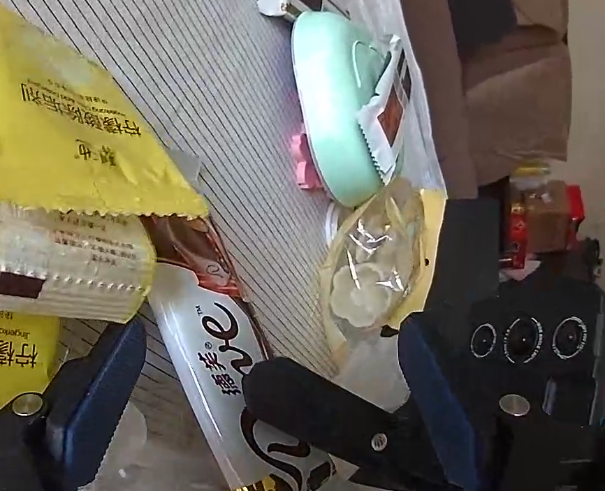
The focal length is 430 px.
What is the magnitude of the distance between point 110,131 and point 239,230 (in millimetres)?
84

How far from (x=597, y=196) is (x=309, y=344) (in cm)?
261.1

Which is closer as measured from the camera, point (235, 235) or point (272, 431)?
point (272, 431)

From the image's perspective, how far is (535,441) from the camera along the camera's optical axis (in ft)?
0.22

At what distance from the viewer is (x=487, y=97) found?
1.47 meters

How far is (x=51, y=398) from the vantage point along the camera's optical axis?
0.07 metres

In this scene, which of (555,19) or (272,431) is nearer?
(272,431)

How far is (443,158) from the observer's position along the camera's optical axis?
120.4cm

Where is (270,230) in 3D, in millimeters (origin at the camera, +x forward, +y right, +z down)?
(200, -15, -7)

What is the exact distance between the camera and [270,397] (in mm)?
133

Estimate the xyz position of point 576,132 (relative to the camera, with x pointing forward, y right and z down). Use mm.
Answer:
(1838, 1420, -538)

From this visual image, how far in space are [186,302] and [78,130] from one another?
0.07 m

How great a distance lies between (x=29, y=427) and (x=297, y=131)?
19.3 cm

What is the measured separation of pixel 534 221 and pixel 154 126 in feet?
7.97

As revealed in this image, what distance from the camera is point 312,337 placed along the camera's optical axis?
0.24m

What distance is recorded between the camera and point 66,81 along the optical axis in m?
0.09

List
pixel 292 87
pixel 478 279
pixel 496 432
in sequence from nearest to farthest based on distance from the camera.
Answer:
pixel 496 432 < pixel 292 87 < pixel 478 279

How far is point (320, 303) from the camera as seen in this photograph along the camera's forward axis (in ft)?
0.83

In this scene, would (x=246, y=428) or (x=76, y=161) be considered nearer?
(x=76, y=161)

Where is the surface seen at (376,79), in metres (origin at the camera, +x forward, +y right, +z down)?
(0.220, 0.041, -0.089)

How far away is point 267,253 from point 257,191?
0.03 m

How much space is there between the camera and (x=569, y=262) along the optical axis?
7.905 ft

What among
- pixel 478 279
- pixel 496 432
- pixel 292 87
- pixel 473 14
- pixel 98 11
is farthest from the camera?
pixel 473 14
